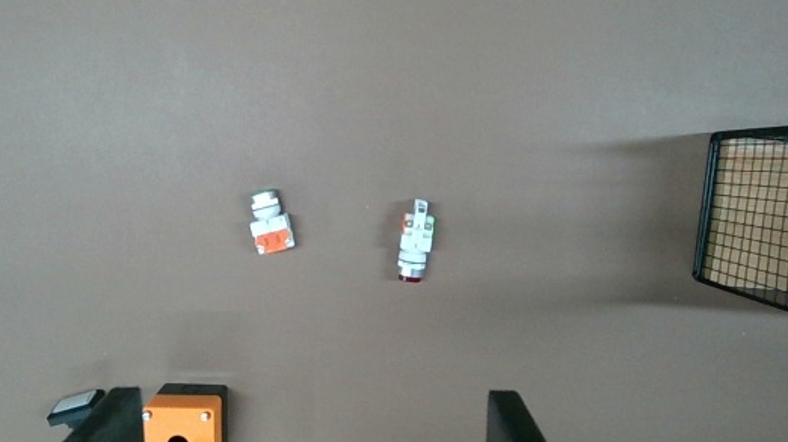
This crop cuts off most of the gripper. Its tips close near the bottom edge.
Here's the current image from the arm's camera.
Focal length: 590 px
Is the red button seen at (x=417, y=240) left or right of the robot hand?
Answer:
right
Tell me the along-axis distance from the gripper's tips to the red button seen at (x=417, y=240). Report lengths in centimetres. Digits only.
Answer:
41.7
